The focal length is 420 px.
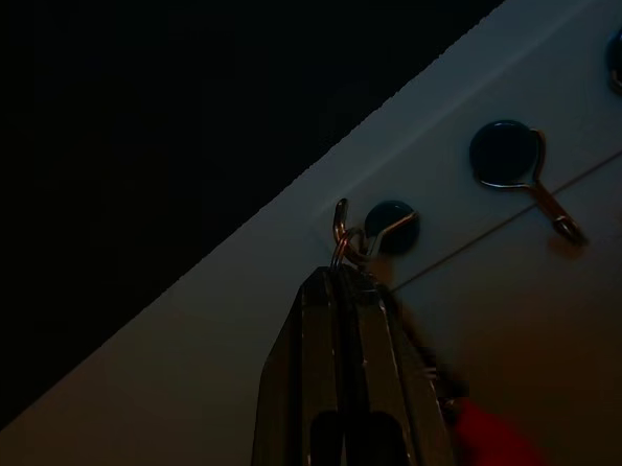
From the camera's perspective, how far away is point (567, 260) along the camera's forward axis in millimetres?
138

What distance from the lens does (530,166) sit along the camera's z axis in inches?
5.35

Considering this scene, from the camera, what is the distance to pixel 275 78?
0.163 meters

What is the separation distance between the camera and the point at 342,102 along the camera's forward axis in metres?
0.159

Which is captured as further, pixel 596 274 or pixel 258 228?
pixel 258 228

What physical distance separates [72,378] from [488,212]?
0.738 feet

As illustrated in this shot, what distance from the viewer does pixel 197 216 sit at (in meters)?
0.186

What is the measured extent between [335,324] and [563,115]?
104mm

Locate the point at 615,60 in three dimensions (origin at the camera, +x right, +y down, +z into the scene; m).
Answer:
(0.089, -0.051, 0.124)

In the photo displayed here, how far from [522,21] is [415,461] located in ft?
0.439

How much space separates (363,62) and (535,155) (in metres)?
0.067

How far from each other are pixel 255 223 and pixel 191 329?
62mm

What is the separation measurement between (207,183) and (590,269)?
14.7cm

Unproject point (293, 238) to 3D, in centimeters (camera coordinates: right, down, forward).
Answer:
(-0.7, 0.3, 17.4)

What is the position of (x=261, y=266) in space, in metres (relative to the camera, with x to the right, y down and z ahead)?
(-0.021, 0.015, 0.181)

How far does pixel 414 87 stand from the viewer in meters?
0.148

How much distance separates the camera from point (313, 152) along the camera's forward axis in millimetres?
167

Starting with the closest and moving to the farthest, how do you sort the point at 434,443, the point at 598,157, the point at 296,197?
1. the point at 434,443
2. the point at 598,157
3. the point at 296,197

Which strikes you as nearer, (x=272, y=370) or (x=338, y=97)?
(x=272, y=370)

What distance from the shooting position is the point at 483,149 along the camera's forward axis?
0.140 metres

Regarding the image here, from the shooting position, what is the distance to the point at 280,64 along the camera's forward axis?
161mm

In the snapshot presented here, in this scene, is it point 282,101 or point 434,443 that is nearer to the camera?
point 434,443

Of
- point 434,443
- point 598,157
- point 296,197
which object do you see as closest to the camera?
point 434,443
